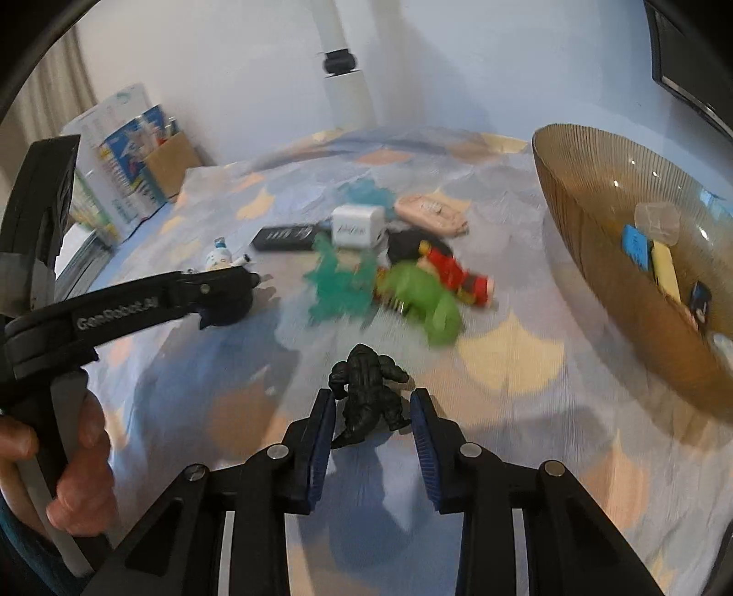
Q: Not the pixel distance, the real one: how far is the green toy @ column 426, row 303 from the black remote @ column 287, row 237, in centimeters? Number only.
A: 13.4
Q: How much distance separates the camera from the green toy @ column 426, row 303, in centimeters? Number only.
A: 13.1
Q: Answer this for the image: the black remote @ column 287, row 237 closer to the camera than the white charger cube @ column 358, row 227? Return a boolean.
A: false
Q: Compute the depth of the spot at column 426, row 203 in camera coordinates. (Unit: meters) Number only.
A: 0.202
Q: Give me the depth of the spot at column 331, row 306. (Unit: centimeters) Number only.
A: 16.4
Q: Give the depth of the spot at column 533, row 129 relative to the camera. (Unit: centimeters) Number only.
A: 25.6
